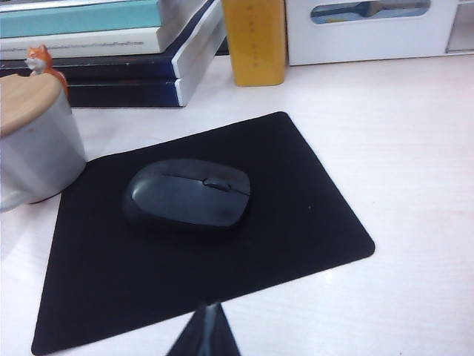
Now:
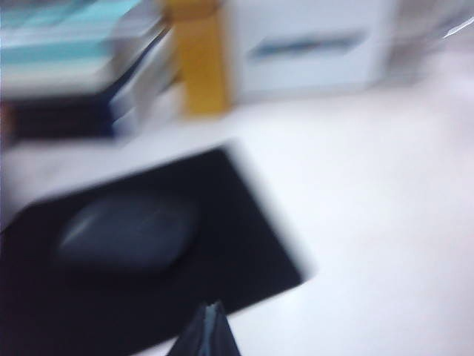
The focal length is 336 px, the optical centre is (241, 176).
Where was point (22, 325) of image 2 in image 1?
[89, 271]
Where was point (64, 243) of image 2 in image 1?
[128, 198]
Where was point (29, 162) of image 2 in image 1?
[89, 121]
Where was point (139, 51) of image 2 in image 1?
[194, 13]
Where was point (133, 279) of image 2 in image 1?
[190, 237]
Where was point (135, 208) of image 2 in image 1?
[194, 170]
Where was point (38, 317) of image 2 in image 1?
[103, 264]
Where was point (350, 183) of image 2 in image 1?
[412, 159]
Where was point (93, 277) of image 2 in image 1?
[153, 232]
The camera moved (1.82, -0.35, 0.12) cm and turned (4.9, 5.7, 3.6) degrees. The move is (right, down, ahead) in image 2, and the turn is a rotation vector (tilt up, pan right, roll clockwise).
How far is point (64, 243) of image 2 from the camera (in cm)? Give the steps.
In image 1: (128, 198)
Lens distortion: small
Without the rotation = (128, 198) rotated by (-4.9, -5.7, -3.6) degrees = (91, 237)
Parallax in x = 91 − 64 = 27 px
Pixels from centre = 91 − 241 = -150 px
Depth = (focal length × move right − pixels from centre × move ahead) / parallax = (336 × 1.82 − (-150) × 0.12) / 27 = (611.52 − (-18)) / 27 = 629.52 / 27 = 23.3 cm
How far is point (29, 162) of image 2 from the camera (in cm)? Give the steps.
In image 1: (89, 121)
Lens distortion: small
Without the rotation = (89, 121) rotated by (-4.9, -5.7, -3.6) degrees = (46, 159)
Parallax in x = 46 − 29 = 17 px
Pixels from centre = 46 − 241 = -195 px
Depth = (focal length × move right − pixels from centre × move ahead) / parallax = (336 × 1.82 − (-195) × 0.12) / 17 = (611.52 − (-23.4)) / 17 = 634.92 / 17 = 37.3 cm
